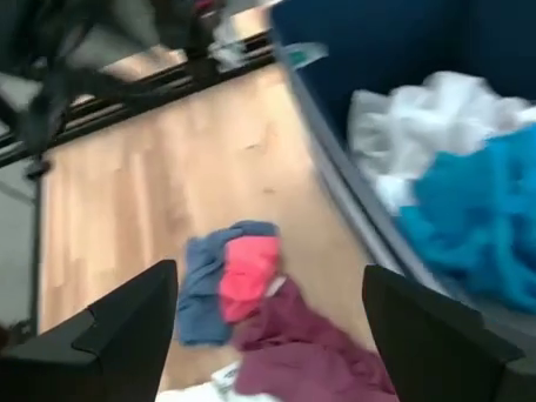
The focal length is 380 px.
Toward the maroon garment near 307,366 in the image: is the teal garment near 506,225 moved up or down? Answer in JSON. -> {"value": "down"}
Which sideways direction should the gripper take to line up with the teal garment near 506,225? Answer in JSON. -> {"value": "right"}
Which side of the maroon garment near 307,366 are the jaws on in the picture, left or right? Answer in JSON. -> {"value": "left"}
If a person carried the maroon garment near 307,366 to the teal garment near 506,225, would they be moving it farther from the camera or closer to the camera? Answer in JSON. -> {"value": "closer"}
